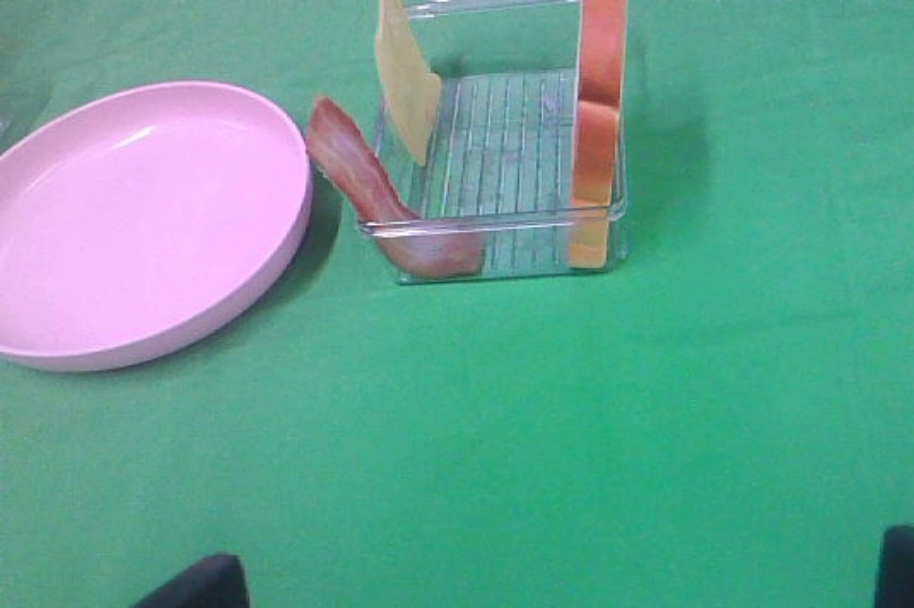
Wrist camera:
How far apart sideways are the gripper tips and the plate at (158, 204), and in what direction? No need to be exact. Answer in a sentence.
It's 21 cm to the left.
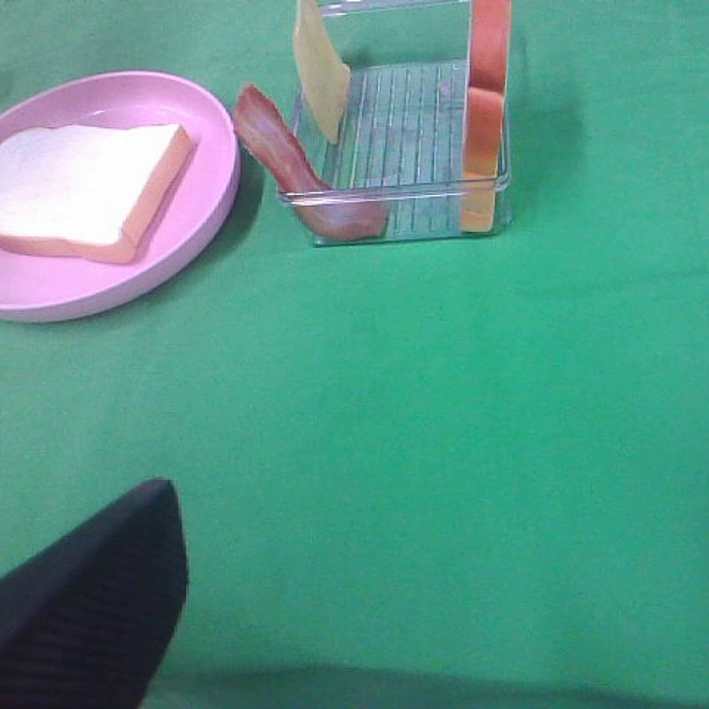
How far apart sideways are the gripper tips and the plate at (11, 287), and in what direction? No need to be exact. Answer in a sentence.
It's 25 cm to the left.
